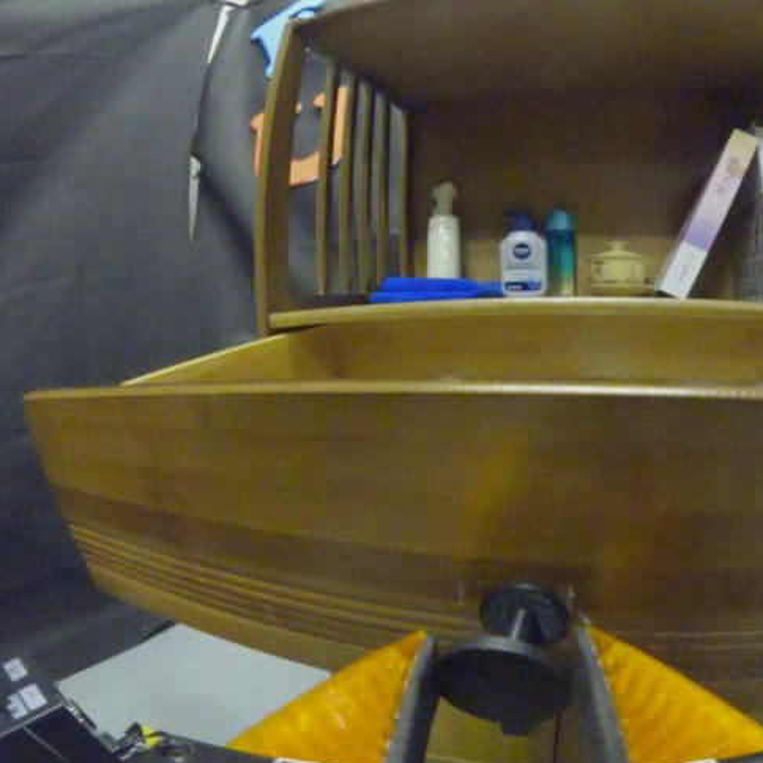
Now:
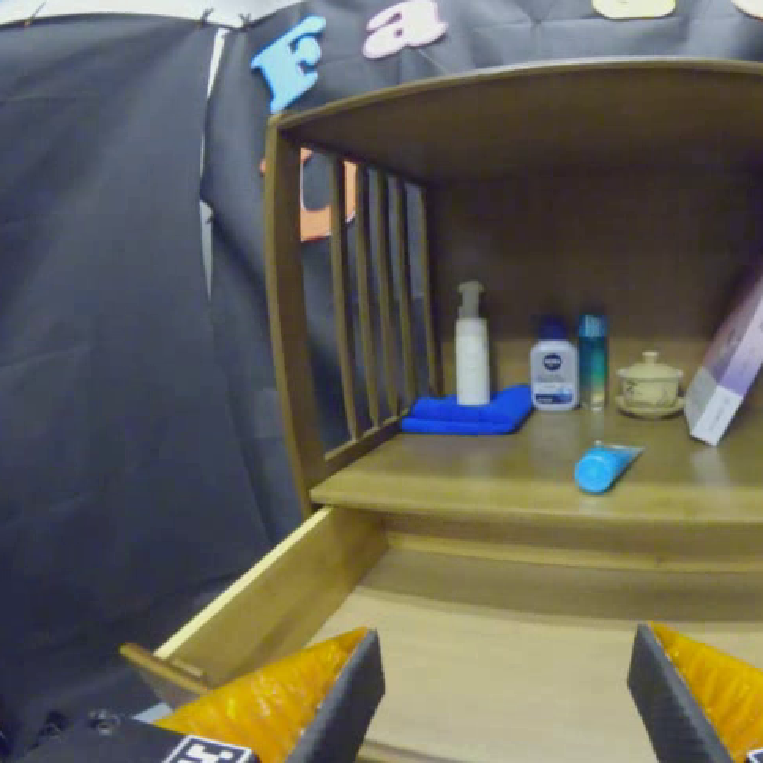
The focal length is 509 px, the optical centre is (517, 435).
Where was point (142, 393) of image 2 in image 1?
[118, 329]
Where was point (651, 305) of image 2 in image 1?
[618, 210]
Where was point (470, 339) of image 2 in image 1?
[442, 232]
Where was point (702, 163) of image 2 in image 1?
[659, 84]
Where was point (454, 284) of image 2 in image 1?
[429, 193]
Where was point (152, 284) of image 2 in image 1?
[138, 226]
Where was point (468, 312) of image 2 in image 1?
[442, 211]
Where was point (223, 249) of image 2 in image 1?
[208, 202]
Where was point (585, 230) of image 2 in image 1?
[553, 144]
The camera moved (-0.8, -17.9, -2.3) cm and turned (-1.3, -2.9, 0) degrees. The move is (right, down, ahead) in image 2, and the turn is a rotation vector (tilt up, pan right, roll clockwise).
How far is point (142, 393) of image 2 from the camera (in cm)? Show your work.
In image 1: (118, 329)
Lens distortion: too large to triangulate
Estimated depth ≈ 88.5 cm
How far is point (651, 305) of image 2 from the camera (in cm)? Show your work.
In image 1: (618, 210)
Lens distortion: too large to triangulate
Estimated depth ≈ 62.7 cm
